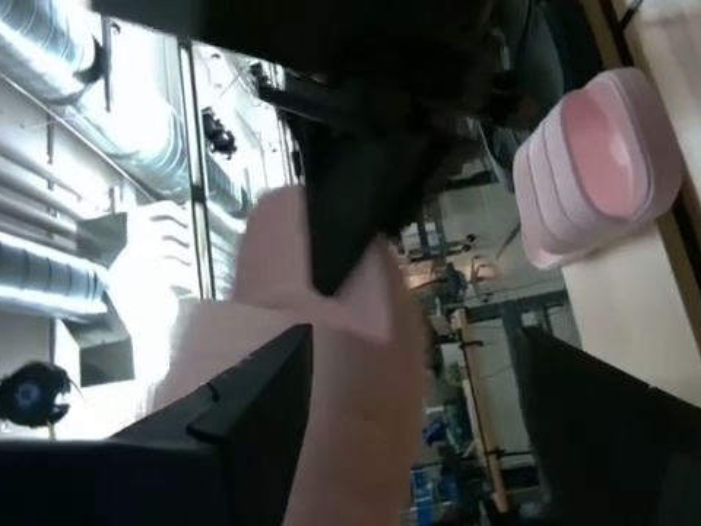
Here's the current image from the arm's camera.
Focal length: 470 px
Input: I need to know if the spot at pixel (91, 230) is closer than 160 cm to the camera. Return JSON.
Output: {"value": false}
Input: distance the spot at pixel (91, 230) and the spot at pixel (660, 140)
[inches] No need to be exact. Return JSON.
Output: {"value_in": 124}
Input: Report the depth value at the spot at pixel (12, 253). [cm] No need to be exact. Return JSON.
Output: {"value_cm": 199}
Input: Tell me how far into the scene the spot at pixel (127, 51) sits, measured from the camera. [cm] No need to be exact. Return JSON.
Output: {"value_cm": 342}
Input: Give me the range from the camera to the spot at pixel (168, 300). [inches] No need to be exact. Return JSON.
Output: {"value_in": 123}
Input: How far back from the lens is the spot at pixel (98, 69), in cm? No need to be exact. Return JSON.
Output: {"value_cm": 310}
